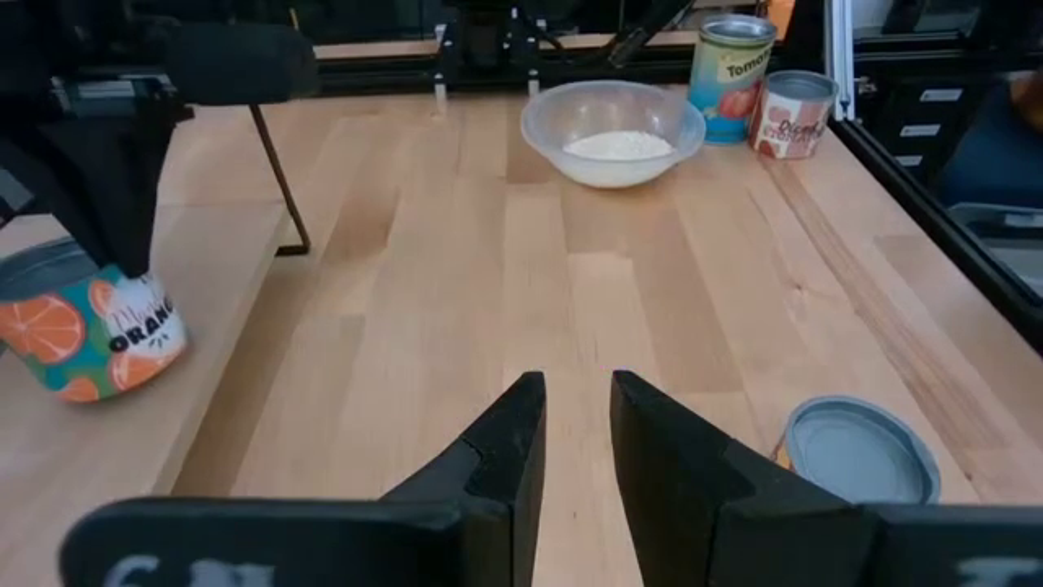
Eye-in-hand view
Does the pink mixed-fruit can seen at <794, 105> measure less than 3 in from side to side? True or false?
True
